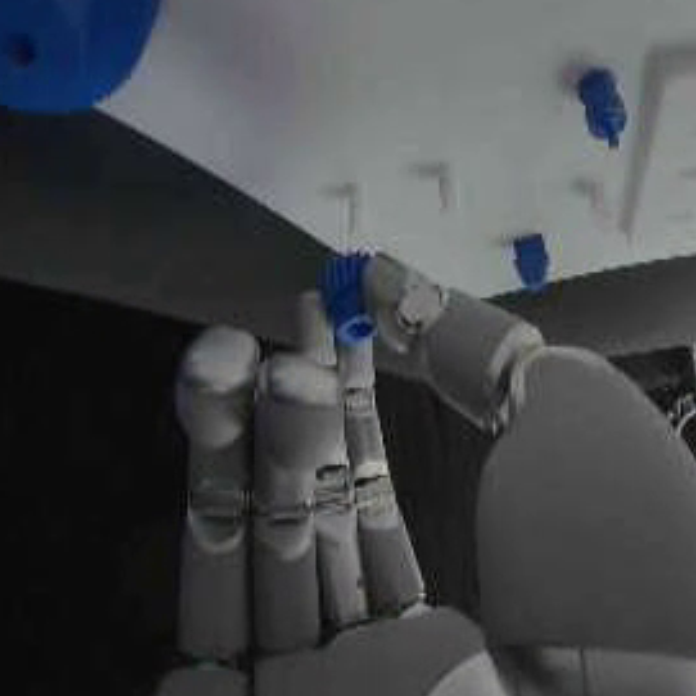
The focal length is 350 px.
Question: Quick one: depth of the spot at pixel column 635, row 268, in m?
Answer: 0.205

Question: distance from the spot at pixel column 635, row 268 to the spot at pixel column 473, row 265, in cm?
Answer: 13.7

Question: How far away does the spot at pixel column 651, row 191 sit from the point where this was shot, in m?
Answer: 0.116

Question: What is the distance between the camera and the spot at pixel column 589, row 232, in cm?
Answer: 16.9

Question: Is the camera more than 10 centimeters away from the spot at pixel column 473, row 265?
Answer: Yes.

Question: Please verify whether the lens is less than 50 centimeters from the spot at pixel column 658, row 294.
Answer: Yes.

